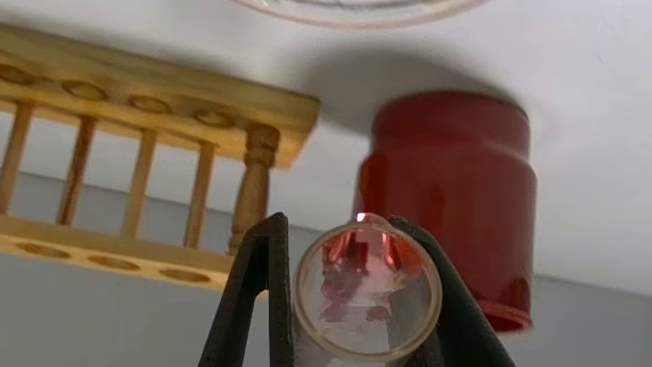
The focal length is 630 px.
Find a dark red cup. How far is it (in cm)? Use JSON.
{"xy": [450, 197], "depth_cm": 24.3}
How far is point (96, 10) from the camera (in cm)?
23.4
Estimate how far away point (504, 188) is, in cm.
24.7
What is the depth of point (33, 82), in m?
0.273
